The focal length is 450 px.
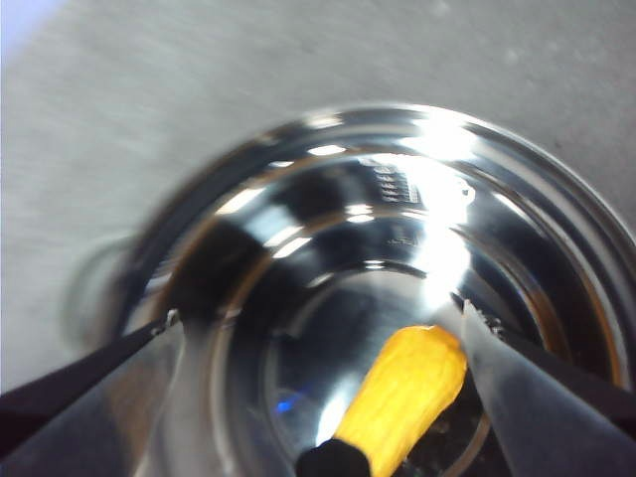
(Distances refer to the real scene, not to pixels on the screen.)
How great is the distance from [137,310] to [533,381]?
0.181m

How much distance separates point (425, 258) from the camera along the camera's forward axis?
0.275 metres

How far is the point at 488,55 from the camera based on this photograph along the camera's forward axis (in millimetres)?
368

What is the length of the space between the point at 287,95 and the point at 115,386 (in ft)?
1.137

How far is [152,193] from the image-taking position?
39.8 centimetres

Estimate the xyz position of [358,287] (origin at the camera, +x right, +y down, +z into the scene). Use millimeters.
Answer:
(21, 33, 292)

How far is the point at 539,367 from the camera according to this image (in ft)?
0.322

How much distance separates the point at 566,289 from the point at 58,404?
0.616 feet

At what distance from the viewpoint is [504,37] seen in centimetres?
37.1

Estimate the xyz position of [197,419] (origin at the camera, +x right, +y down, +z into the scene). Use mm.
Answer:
(-69, 98, 242)

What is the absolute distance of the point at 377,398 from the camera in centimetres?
20.7

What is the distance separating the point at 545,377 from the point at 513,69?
1.071ft

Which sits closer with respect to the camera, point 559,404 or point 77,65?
point 559,404

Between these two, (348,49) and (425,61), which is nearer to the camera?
(425,61)

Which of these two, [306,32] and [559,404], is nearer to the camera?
[559,404]

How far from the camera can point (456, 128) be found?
0.194 meters

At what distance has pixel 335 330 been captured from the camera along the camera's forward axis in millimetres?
287
